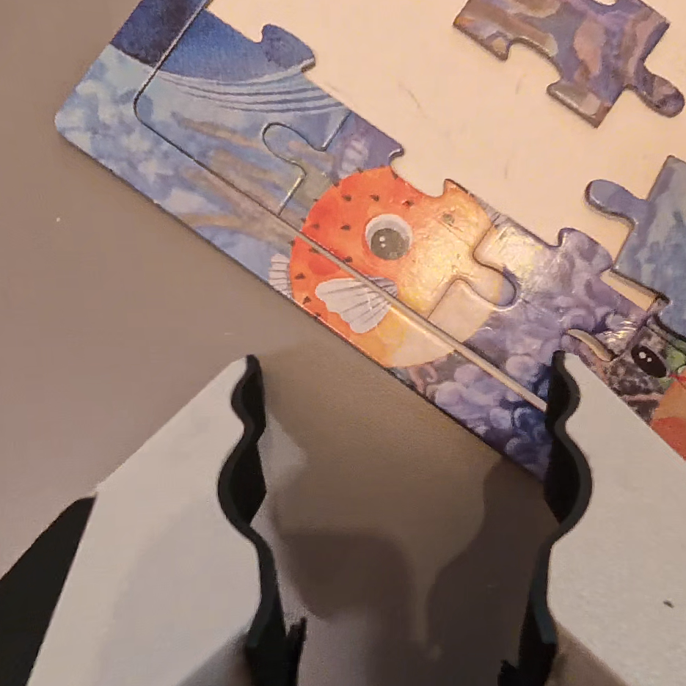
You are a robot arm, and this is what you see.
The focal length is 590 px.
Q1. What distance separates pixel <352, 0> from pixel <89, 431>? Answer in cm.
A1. I'd say 13.2 cm.

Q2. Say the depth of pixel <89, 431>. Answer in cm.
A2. It's about 15.8 cm away.

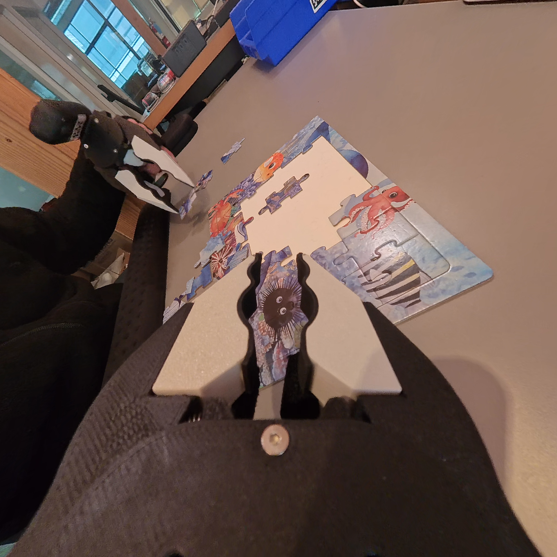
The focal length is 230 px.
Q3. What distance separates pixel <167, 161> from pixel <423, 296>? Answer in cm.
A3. I'd say 38.4 cm.

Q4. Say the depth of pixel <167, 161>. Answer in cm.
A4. It's about 35.6 cm away.

